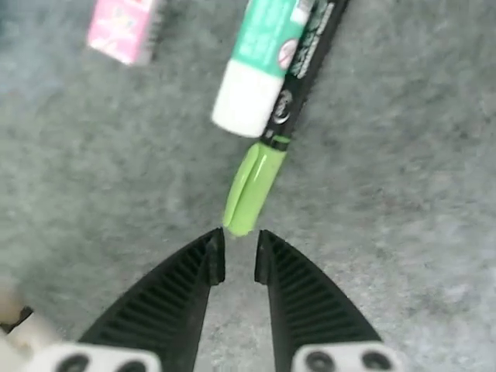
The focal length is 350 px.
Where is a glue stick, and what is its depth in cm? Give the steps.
Location: (273, 25)
Edge pixels: (232, 52), (286, 71)
Apparent span = √((286 - 232)² + (71 - 52)²) = 57 px
True span ≈ 1.9 cm
Distance = focal length · true span / apparent span = 350 · 1.9 / 57 = 11.7 cm
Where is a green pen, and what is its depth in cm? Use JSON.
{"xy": [264, 158], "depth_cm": 13.8}
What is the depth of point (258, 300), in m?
0.18
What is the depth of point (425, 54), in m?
0.14
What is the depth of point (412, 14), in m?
0.13
